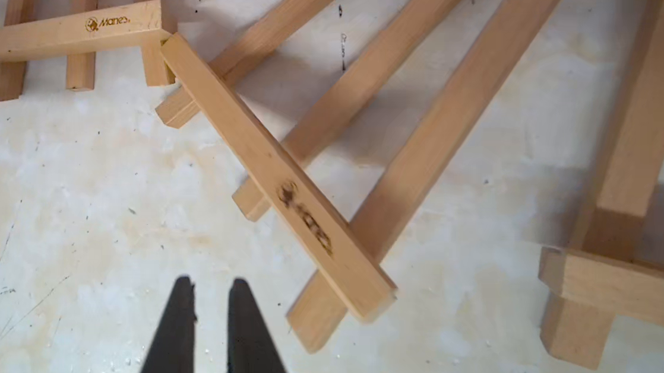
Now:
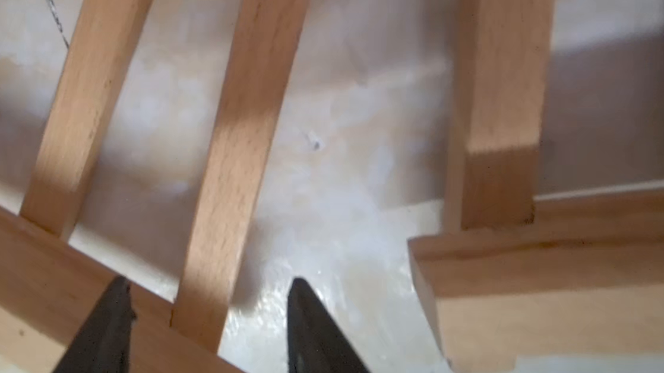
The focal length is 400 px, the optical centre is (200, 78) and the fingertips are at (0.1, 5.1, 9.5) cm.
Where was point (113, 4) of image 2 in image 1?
[386, 49]
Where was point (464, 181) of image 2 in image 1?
[590, 223]
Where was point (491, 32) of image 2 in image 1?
[627, 143]
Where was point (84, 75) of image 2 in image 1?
[358, 82]
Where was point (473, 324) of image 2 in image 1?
[586, 276]
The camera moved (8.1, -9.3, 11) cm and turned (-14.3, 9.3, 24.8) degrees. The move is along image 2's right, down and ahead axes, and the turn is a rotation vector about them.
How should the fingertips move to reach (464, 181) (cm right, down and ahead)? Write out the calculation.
Same point in image 1: (590, 223)
Lens distortion: small
With the camera's turn undone = (590, 223) rotated by (14.3, -9.3, -24.8) degrees = (480, -29)
Disparity in y = -29 − 181 = -210 px
Pixels from centre = -29 − 78 = -107 px
Depth = (focal length × move down − pixels from centre × move ahead) / disparity = (400 × (-9.3) − (-107) × 11) / (-210) = (-3720 − (-1177)) / (-210) = -2543 / (-210) = 12.1 cm
Right of the camera ≈ 8.0 cm
Down from the camera ≈ 2.9 cm
From the fingertips = (right, down, depth) − fingertips = (8.0, 2.9, 12.1) − (0.1, 5.1, 9.5) = (7.9, -2.2, 2.6) cm
Is that point where the fingertips would close? no
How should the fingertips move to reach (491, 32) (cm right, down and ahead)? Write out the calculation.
Same point in image 1: (627, 143)
Lens distortion: small
With the camera's turn undone = (627, 143) rotated by (14.3, -9.3, -24.8) degrees = (493, -111)
Disparity in y = -111 − 32 = -143 px
Pixels from centre = -111 − 78 = -189 px
Depth = (focal length × move down − pixels from centre × move ahead) / disparity = (400 × (-9.3) − (-189) × 11) / (-143) = (-3720 − (-2079)) / (-143) = -1641 / (-143) = 11.5 cm
Right of the camera = (x − centre x) × depth / focal length = (491 − 200) × 11.5 / 400 = 8.4 cm
Down from the camera = (y − centre y) × depth / focal length = (32 − 78) × 11.5 / 400 = -1.3 cm
From the fingertips = (right, down, depth) − fingertips = (8.4, -1.3, 11.5) − (0.1, 5.1, 9.5) = (8.3, -6.4, 2.0) cm
Is that point where the fingertips would close? no
